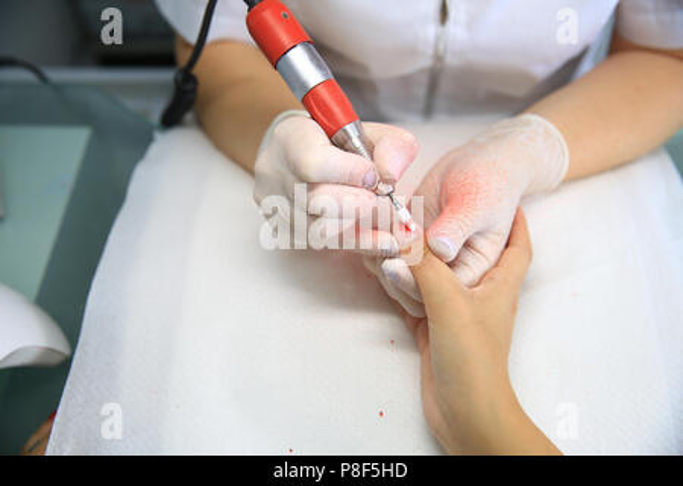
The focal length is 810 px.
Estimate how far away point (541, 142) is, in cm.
62.7
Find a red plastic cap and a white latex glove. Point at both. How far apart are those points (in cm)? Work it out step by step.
Red plastic cap: pixel (330, 107), depth: about 51.6 cm
White latex glove: pixel (478, 201), depth: about 57.2 cm
Offset across the image: about 11.9 cm
Depth offset = 57.2 - 51.6 = 5.6 cm
Distance = sqrt(offset across the image^2 + depth offset^2) = sqrt(11.9^2 + 5.6^2) = 13.2 cm
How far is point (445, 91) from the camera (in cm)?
72.3
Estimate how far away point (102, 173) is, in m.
0.769
